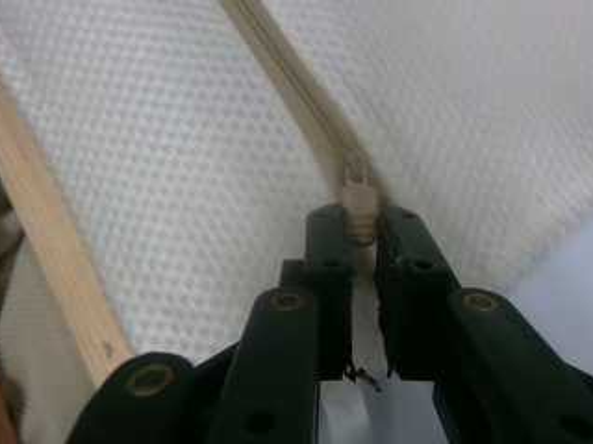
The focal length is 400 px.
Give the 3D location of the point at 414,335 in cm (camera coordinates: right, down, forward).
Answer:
(2.3, 2.3, 7.8)

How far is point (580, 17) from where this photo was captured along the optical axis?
16.1 cm

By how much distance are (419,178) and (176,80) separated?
0.297 ft

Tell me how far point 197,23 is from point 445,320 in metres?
0.136

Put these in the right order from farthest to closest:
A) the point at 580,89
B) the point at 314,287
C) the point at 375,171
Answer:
the point at 580,89 → the point at 375,171 → the point at 314,287

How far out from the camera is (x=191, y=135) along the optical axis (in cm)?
13.6

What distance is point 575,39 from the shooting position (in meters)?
0.159

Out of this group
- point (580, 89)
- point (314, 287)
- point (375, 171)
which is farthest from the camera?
point (580, 89)

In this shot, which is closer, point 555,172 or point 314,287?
point 314,287

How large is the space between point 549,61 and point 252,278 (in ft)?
0.480

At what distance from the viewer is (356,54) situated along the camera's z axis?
0.149 m

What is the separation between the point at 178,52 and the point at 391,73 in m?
0.077

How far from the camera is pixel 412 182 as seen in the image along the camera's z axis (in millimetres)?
133

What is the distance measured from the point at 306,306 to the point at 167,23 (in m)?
0.126

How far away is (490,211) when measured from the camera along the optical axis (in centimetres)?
13.2

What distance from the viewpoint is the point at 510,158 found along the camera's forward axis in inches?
5.47

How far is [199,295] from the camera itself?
0.116 meters

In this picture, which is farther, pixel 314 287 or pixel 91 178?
pixel 91 178

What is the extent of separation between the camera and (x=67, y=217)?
0.133 m

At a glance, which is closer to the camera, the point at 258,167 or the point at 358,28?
the point at 258,167

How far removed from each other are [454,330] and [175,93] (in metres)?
0.119

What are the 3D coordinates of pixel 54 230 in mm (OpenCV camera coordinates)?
(-77, 3, 132)

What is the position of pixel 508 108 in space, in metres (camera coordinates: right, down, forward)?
(0.080, -0.043, 0.147)
